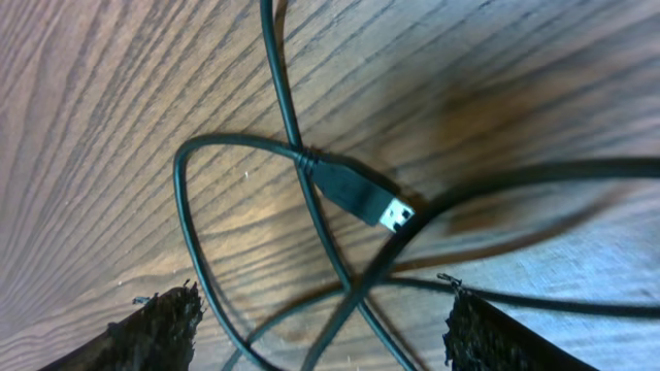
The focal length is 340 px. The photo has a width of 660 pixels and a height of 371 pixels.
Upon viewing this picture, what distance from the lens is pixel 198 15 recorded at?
12.7 cm

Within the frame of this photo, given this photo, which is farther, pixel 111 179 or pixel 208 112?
pixel 111 179

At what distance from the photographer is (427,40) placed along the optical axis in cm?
10.0

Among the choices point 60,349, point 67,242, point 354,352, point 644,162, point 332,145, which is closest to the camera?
point 644,162

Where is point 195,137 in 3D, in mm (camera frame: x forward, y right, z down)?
(145, -57, -20)

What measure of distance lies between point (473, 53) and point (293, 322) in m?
0.135

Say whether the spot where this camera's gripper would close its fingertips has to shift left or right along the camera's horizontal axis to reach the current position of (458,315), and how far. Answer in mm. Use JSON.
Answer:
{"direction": "right", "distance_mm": 36}

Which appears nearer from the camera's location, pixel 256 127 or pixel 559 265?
pixel 559 265

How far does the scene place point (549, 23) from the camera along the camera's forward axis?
8.7cm

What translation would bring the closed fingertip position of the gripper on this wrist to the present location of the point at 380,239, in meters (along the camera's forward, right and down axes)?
(0.032, 0.020, -0.014)

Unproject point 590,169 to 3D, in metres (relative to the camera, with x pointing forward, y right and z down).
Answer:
(0.094, 0.075, -0.004)

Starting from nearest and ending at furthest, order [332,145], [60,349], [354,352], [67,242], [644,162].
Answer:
[644,162] < [332,145] < [354,352] < [67,242] < [60,349]

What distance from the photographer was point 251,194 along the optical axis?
14.5cm

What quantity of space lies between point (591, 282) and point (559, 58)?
0.227 ft

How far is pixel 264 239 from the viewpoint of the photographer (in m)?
0.150

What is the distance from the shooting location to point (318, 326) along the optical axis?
0.506 feet

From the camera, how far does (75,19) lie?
0.500ft

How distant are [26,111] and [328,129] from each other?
18.7 centimetres

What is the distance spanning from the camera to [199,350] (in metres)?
0.199

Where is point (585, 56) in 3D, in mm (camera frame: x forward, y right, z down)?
(86, 67, -33)

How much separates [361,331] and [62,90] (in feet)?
0.628

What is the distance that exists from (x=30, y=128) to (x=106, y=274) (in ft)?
0.321

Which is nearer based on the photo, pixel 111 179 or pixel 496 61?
pixel 496 61

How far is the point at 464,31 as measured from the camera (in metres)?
0.095

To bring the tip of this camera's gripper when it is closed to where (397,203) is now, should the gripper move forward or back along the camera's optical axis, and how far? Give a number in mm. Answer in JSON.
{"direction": "forward", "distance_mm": 21}

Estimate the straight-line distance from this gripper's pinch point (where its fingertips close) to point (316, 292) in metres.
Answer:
0.055
